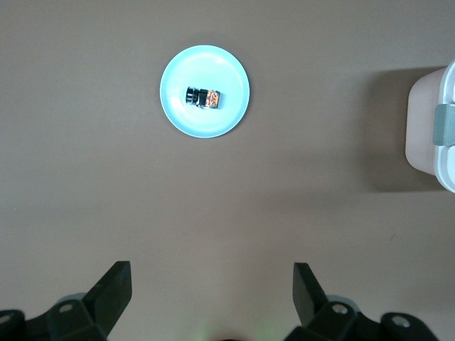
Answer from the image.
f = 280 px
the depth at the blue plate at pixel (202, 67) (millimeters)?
approx. 566 millimeters
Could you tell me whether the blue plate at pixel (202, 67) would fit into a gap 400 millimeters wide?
yes
